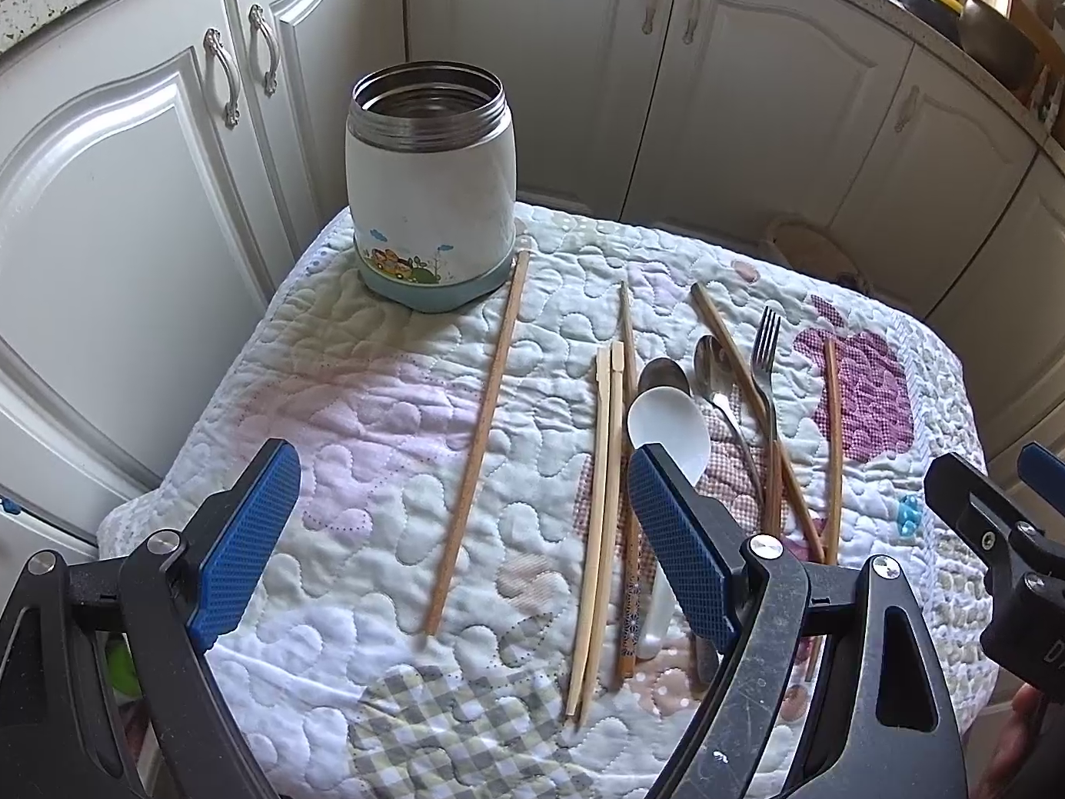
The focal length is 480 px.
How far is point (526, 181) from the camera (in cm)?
95.5
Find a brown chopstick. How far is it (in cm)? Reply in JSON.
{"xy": [445, 570], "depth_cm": 19.6}
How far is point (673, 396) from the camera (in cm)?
24.4
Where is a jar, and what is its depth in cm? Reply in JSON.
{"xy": [428, 129], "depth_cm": 20.8}
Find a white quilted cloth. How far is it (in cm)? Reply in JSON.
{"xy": [364, 720], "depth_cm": 15.3}
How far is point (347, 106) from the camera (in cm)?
64.0
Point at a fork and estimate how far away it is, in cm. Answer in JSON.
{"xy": [770, 327], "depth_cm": 27.0}
